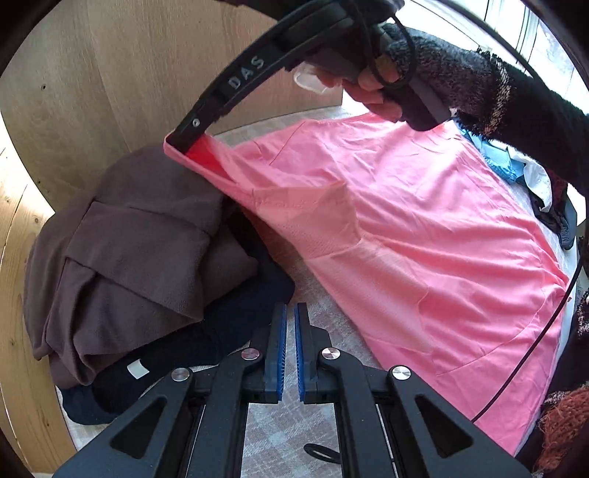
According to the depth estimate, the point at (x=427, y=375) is 15.5 cm from the camera.
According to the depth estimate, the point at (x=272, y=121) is 33.6 cm from the camera.
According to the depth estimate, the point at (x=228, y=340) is 16.2 cm from the camera.
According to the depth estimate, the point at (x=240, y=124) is 31.8 cm from the camera.
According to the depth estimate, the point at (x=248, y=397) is 6.2 cm from the camera.
